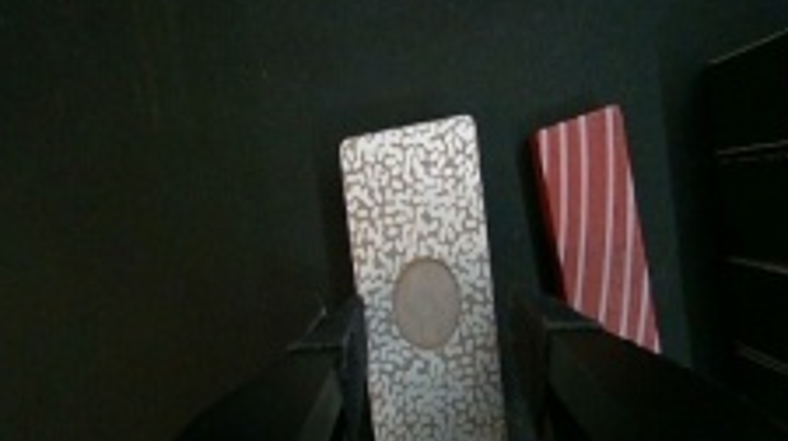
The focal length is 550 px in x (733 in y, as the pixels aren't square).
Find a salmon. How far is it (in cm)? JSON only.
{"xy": [597, 232], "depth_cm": 15.9}
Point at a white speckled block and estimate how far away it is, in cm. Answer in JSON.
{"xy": [436, 302], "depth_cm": 15.0}
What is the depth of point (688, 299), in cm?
17.2
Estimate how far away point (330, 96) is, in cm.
16.6
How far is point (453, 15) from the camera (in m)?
0.166
